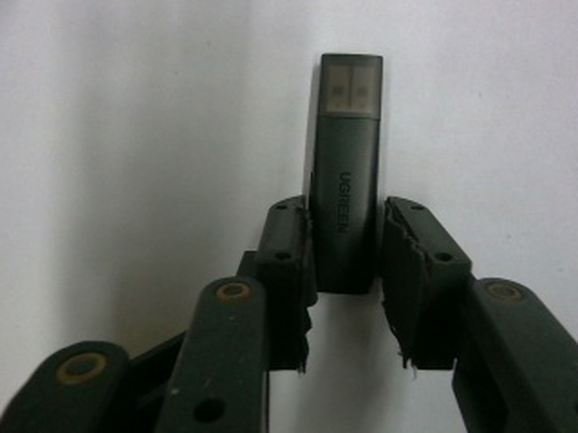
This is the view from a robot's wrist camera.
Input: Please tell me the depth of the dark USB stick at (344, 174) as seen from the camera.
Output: The camera sees the dark USB stick at (344, 174) at a depth of 8.9 cm.
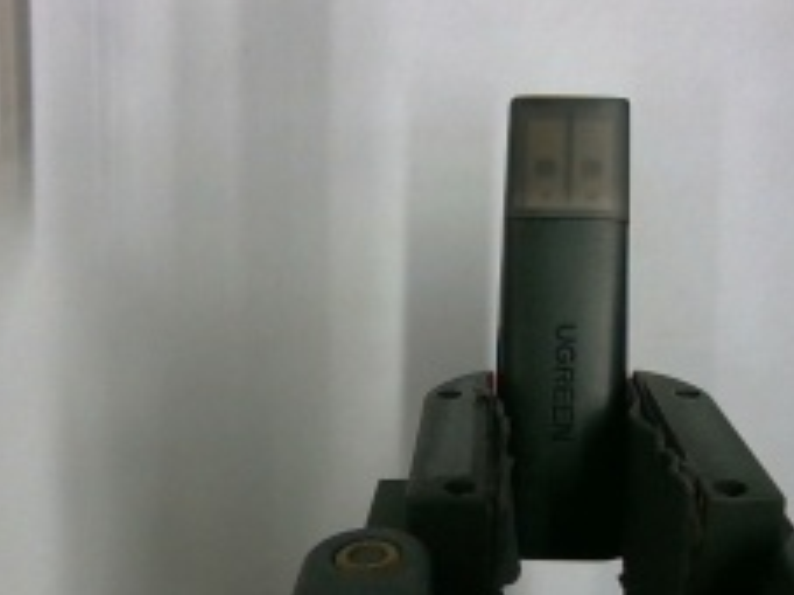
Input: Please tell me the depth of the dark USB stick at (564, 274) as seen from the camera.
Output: The camera sees the dark USB stick at (564, 274) at a depth of 8.6 cm.
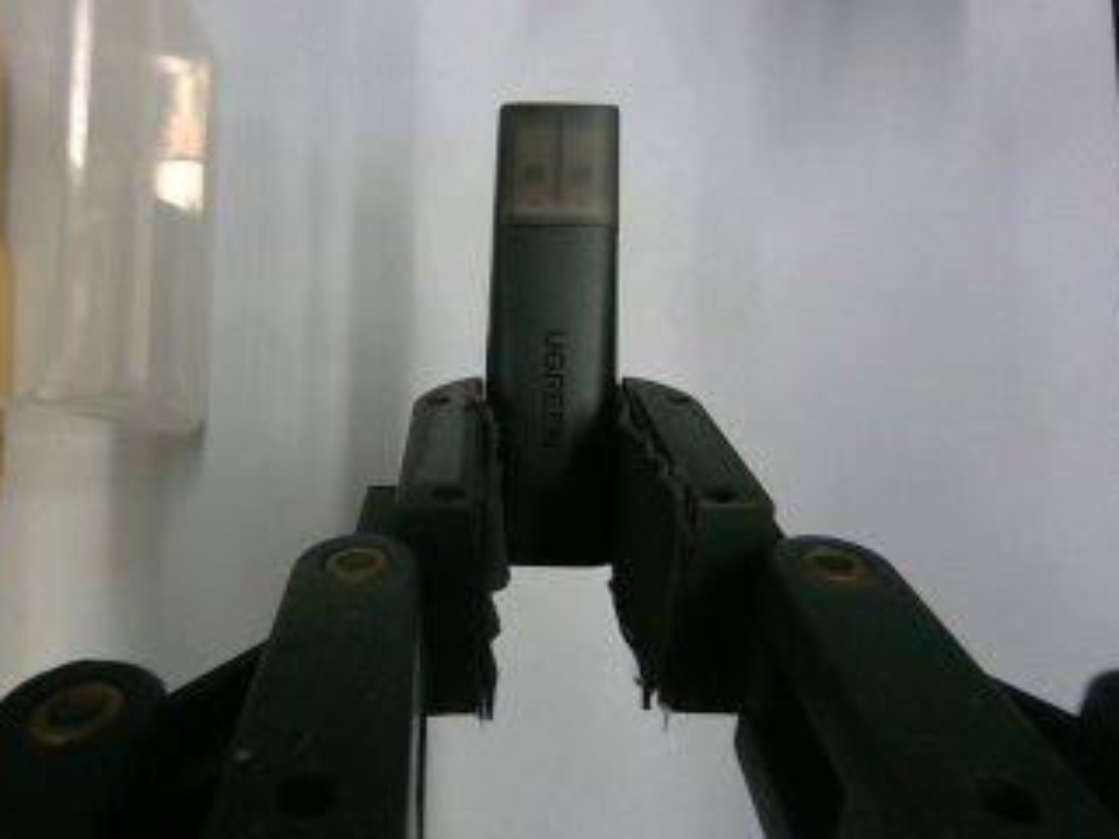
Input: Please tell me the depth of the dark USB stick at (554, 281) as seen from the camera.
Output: The camera sees the dark USB stick at (554, 281) at a depth of 8.6 cm.
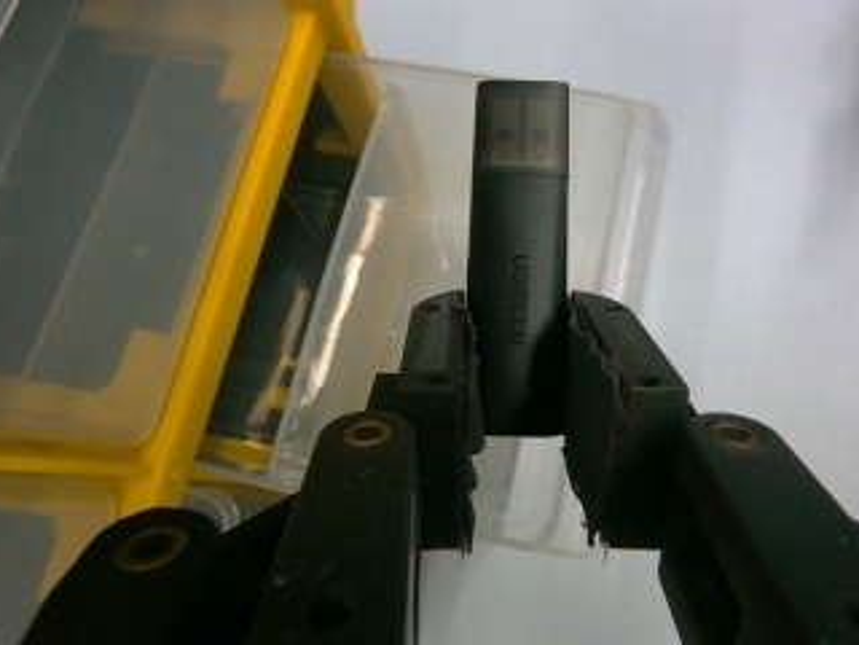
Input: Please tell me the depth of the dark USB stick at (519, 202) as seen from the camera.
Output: The camera sees the dark USB stick at (519, 202) at a depth of 8.6 cm.
